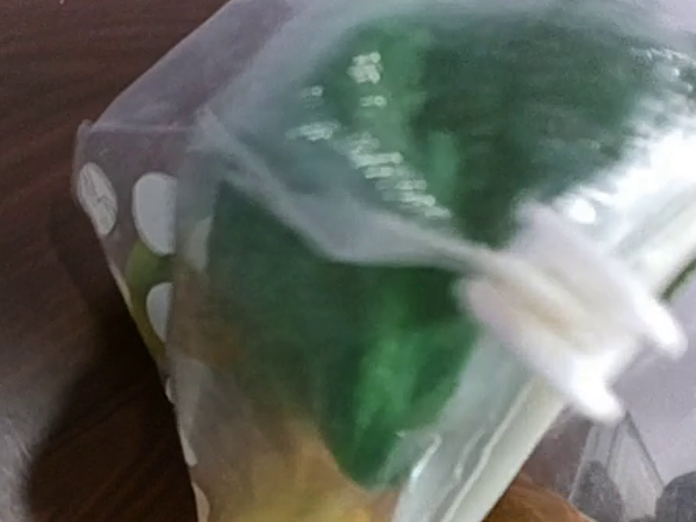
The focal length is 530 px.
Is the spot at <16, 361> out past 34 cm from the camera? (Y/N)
N

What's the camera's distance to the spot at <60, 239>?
23.0 cm

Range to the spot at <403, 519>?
7.5 cm

